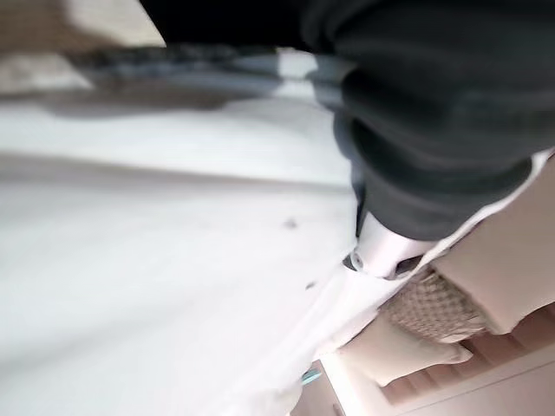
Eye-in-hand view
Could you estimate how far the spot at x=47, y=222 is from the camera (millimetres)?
about 132 millimetres
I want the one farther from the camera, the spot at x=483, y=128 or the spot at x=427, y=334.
the spot at x=427, y=334
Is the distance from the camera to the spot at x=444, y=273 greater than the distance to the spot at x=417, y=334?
nope
